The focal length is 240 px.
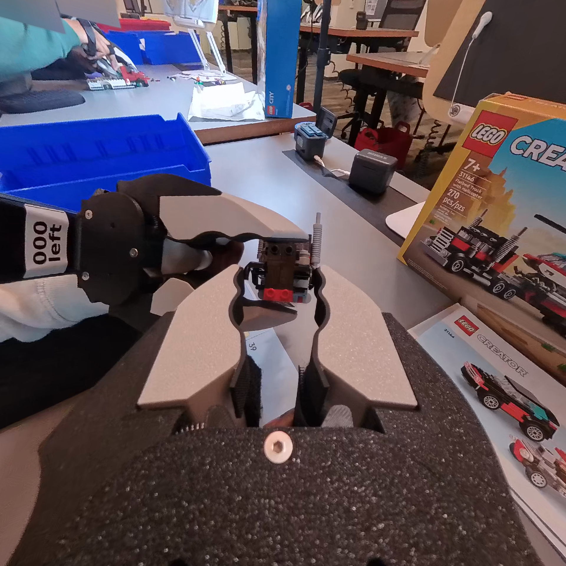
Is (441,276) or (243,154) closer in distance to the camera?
(441,276)

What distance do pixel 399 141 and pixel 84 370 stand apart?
2427 millimetres

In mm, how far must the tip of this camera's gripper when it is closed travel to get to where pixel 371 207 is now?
364

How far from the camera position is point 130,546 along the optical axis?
0.038m

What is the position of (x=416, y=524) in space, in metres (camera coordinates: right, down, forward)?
(0.023, 0.041, 0.041)

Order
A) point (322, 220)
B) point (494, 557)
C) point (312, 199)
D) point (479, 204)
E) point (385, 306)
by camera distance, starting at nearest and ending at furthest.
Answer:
point (494, 557) < point (479, 204) < point (385, 306) < point (322, 220) < point (312, 199)

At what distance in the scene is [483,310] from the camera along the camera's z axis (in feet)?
0.906

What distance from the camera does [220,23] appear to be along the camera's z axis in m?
4.219

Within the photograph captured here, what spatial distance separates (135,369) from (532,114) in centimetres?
30.9

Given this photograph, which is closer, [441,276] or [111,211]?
[111,211]

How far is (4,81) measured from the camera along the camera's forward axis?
1.943ft

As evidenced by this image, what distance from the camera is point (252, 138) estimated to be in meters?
0.647

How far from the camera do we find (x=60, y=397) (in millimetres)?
207

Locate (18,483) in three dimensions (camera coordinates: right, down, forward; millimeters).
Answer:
(-194, 147, 174)

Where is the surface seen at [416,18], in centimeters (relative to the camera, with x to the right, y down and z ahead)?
(123.8, -244.2, 219.4)

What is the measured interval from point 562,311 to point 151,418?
0.326m

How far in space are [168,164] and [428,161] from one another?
8.798 feet

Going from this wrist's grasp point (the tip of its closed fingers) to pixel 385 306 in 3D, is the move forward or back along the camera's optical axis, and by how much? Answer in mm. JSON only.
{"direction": "forward", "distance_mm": 148}

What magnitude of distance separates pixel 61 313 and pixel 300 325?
0.728 feet

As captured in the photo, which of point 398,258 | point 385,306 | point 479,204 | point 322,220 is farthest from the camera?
point 322,220

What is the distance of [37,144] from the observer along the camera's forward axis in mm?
367

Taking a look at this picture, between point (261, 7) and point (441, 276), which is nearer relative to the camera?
point (441, 276)

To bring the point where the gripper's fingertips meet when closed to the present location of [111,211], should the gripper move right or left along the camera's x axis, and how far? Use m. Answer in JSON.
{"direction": "left", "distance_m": 0.106}

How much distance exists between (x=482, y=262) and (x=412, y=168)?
8.098 ft

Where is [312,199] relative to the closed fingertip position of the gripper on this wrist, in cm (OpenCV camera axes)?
(5.7, -15.0, 30.6)

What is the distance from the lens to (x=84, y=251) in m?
0.156

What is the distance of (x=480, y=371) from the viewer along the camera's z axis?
9.51 inches
